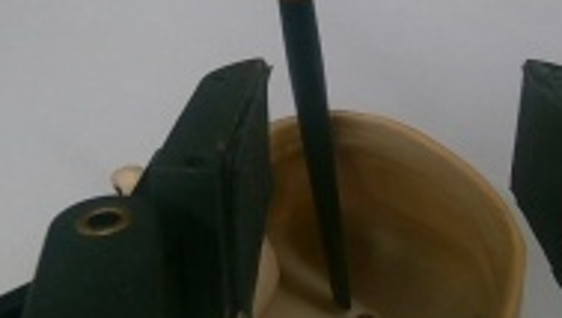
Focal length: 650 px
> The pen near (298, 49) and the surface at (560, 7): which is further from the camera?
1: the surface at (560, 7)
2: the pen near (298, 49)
1
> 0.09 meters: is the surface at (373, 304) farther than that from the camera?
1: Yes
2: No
1
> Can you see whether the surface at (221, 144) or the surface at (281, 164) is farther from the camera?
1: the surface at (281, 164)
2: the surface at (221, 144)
1
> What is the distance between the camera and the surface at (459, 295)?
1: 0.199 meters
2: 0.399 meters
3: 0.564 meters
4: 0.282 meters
1
